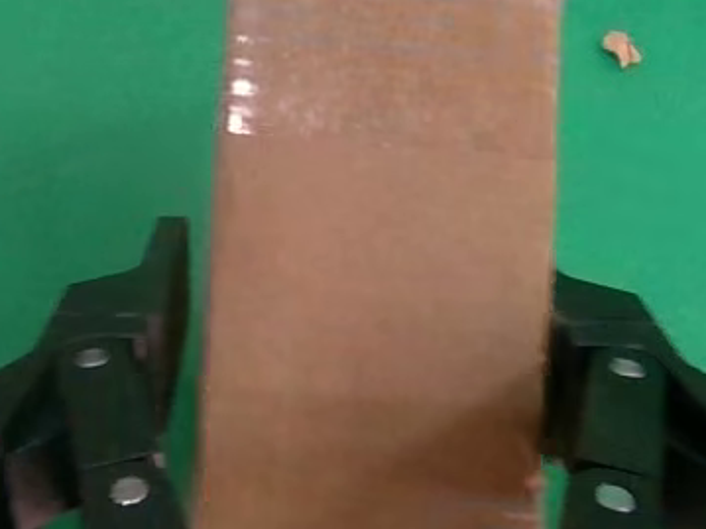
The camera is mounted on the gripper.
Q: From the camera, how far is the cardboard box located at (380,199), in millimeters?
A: Looks like 124 mm.
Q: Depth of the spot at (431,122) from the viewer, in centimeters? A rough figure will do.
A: I'd estimate 13 cm.
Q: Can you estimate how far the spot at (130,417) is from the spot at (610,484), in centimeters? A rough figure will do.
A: It comes to 6 cm.
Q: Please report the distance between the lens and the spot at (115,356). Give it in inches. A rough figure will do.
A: Close to 5 in.
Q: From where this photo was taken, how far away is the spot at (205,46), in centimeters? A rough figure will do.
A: Roughly 30 cm from the viewpoint.
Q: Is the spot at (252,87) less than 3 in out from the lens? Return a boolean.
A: False
